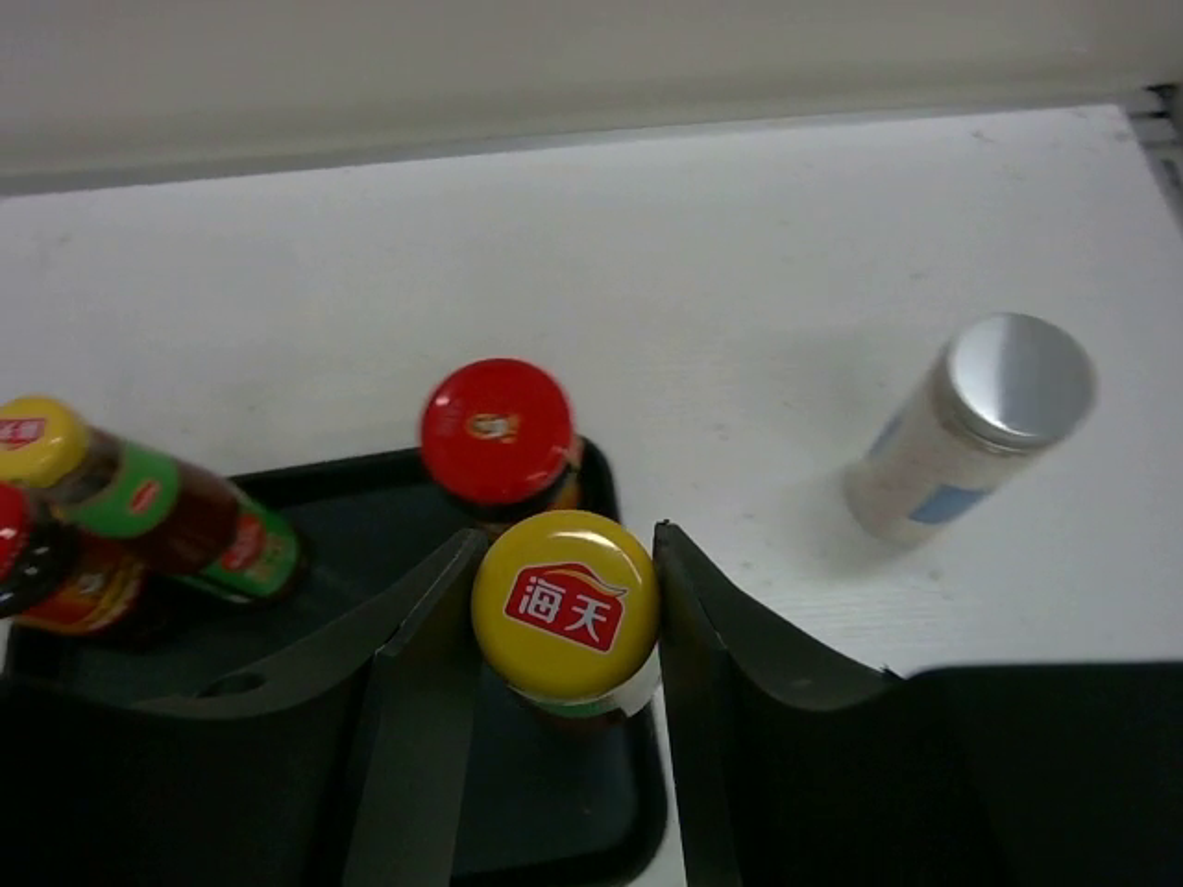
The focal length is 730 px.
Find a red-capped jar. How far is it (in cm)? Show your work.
Position in the image: (500, 438)
Edges: (425, 466), (573, 419)
Apparent span = √((573 − 425)² + (466 − 419)²) = 155 px
True span ≈ 6.4 cm
Distance from the camera = focal length × true span ÷ apparent span = 730 × 6.4 ÷ 155 = 30.1 cm
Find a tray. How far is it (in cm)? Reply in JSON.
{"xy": [564, 808], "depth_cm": 36.9}
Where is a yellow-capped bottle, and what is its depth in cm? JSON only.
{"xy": [564, 592], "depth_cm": 12.3}
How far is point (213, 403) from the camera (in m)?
0.47
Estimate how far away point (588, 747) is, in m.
0.38
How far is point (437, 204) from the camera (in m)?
0.53
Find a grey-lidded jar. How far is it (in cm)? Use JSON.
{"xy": [1008, 388], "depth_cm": 28.8}
